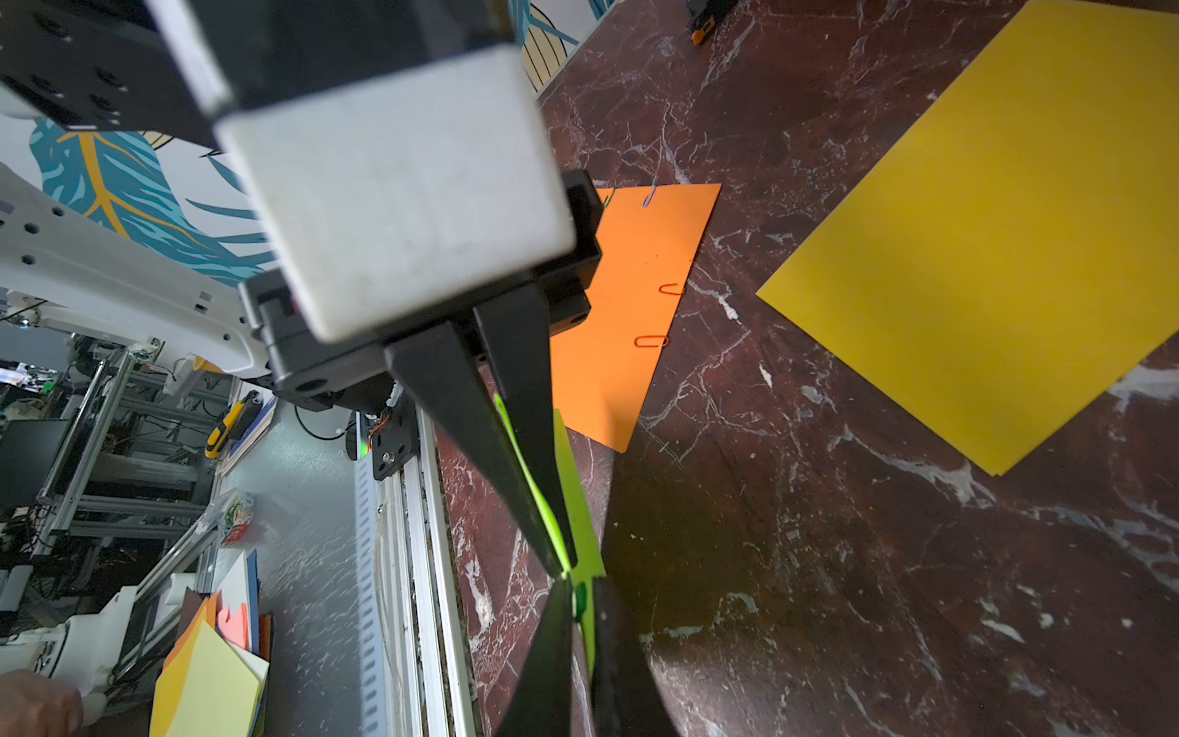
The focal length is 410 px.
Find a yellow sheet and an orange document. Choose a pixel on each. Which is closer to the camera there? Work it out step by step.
Yellow sheet: at (984, 280), depth ~ 21.2 cm
Orange document: at (653, 218), depth ~ 35.6 cm
Depths: 21.2 < 35.6
Closer: yellow sheet
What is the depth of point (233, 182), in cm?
57.7
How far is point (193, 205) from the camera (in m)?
0.582
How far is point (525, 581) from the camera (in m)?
0.321
